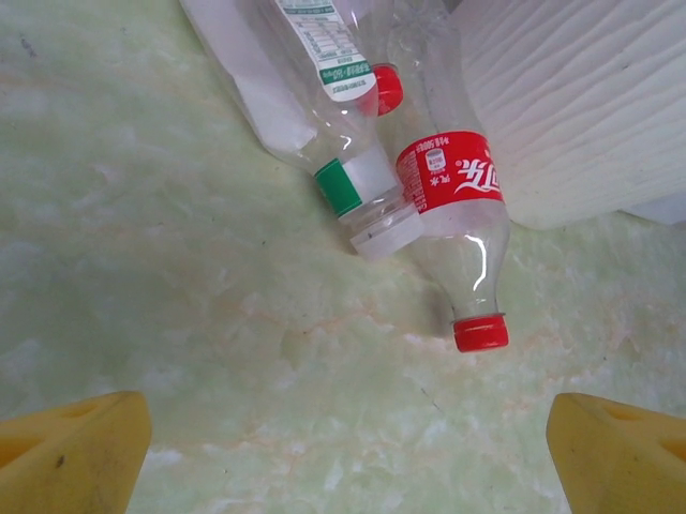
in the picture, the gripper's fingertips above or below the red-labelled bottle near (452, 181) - below
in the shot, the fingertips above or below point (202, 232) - below
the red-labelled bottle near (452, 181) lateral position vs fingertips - 6 cm right
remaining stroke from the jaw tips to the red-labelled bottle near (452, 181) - 17 cm
